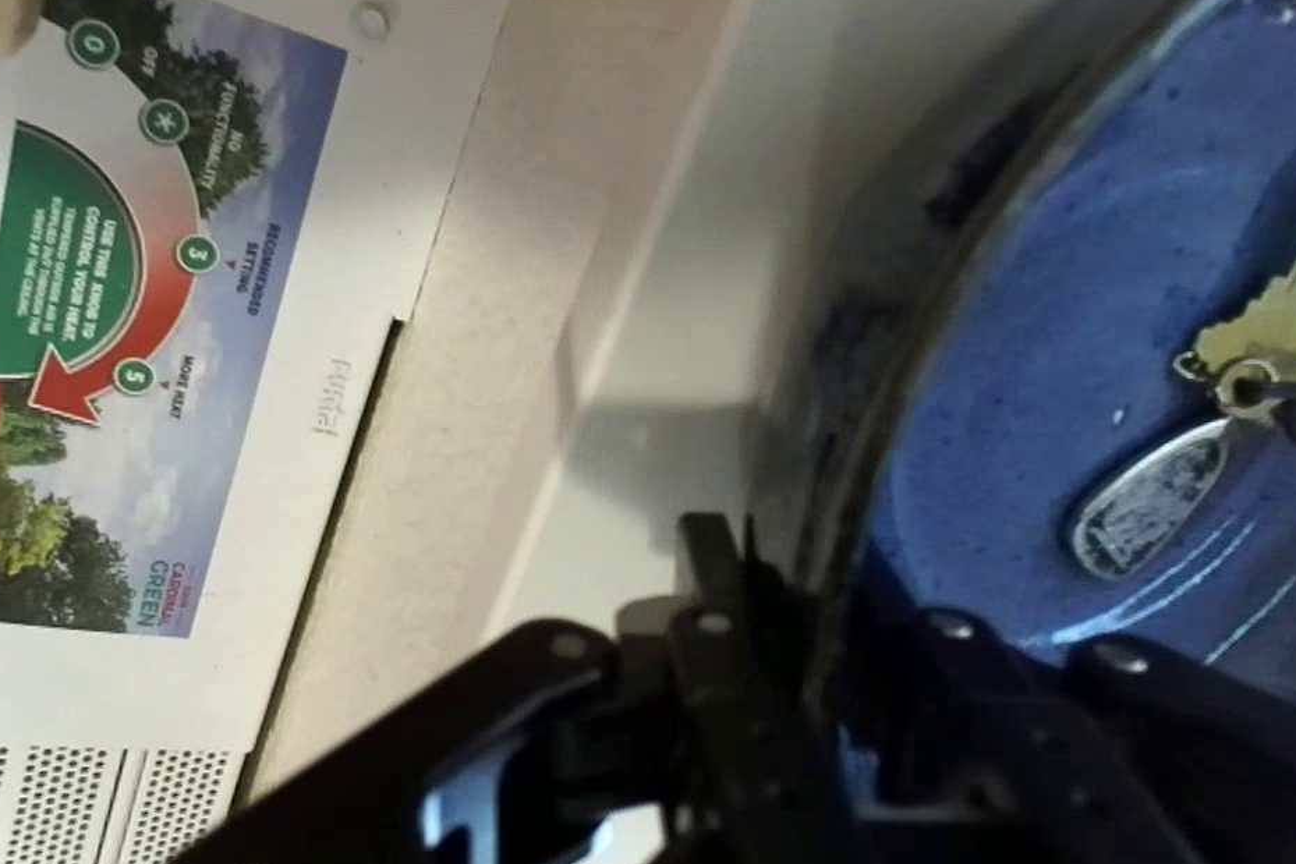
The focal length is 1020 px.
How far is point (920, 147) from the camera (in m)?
0.17
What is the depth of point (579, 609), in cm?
19.5
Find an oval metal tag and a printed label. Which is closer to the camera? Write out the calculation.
Oval metal tag: at (1153, 503), depth ~ 18.3 cm
Printed label: at (130, 310), depth ~ 30.1 cm
Comparison: 18.3 < 30.1
Closer to the camera: oval metal tag
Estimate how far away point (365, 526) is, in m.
0.36
